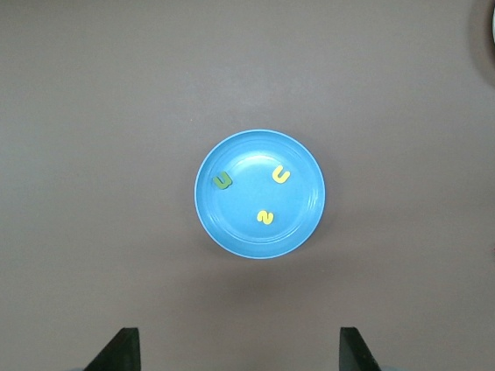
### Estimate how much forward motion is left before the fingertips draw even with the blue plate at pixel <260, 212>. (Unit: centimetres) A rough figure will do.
The approach depth from the fingertips to the blue plate at pixel <260, 212> is about 37 cm.

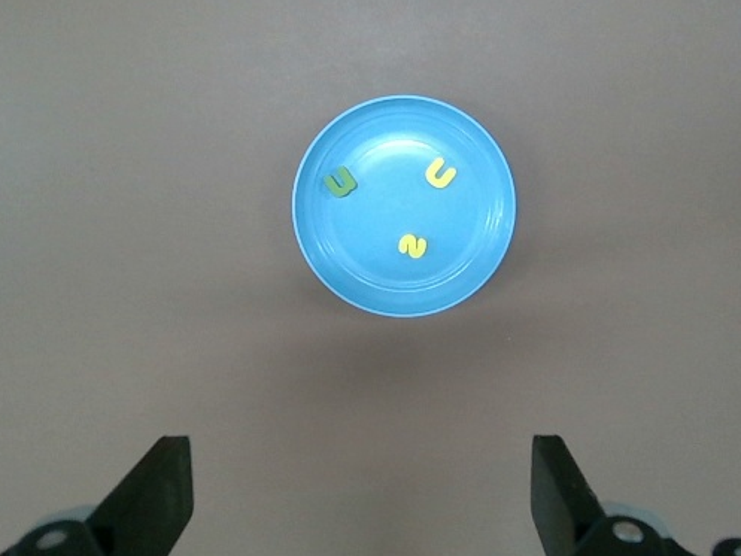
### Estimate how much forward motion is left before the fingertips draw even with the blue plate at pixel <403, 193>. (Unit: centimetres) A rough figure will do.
The approach depth from the fingertips to the blue plate at pixel <403, 193> is about 37 cm.

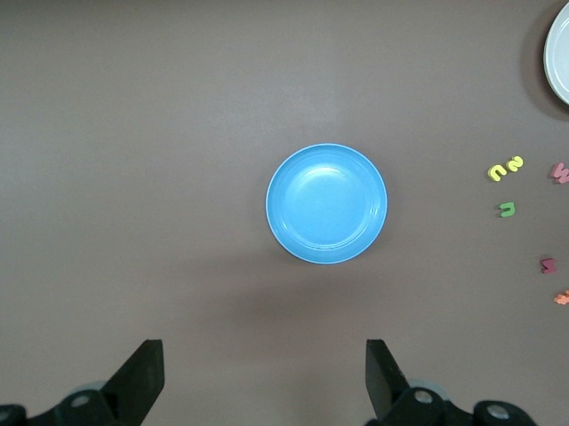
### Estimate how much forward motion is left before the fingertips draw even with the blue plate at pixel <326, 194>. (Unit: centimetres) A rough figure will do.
The approach depth from the fingertips to the blue plate at pixel <326, 194> is about 42 cm.

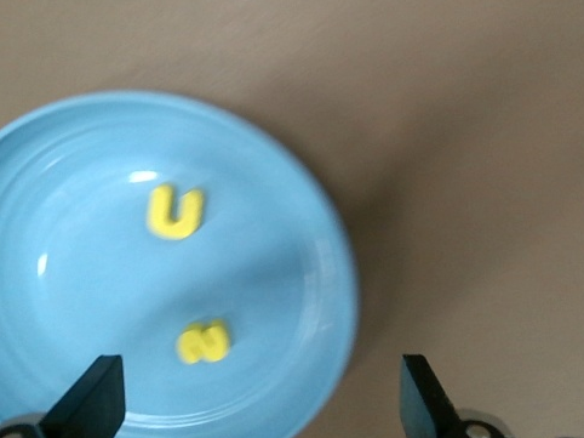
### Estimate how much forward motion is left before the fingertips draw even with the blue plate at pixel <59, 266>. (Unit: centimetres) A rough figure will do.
The approach depth from the fingertips to the blue plate at pixel <59, 266> is about 7 cm.

